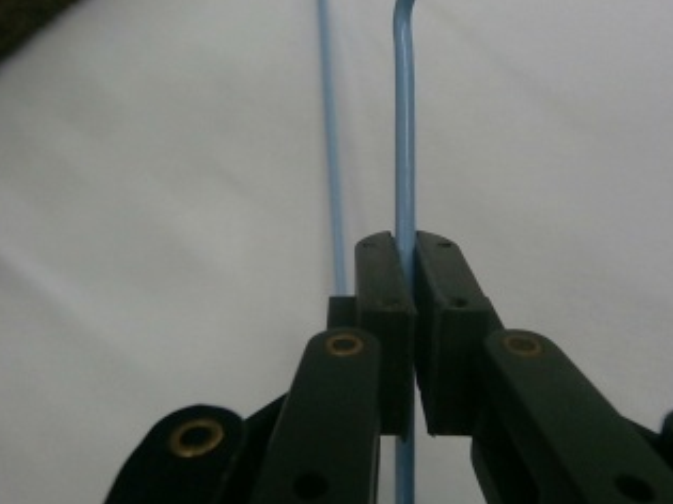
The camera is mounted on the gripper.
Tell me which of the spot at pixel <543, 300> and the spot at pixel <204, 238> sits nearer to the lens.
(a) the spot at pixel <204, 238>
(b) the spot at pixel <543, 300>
(b) the spot at pixel <543, 300>
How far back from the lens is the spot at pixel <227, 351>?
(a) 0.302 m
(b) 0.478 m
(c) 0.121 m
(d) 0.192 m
(d) 0.192 m
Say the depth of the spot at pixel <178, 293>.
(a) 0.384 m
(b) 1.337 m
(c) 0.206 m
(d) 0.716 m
(c) 0.206 m
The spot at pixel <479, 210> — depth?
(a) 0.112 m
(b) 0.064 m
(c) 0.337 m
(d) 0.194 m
(d) 0.194 m
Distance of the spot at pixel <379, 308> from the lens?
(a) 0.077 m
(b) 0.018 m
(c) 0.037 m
(a) 0.077 m
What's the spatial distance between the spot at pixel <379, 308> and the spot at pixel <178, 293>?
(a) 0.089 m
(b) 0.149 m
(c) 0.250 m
(b) 0.149 m
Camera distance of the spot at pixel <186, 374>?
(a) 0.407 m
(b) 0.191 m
(b) 0.191 m
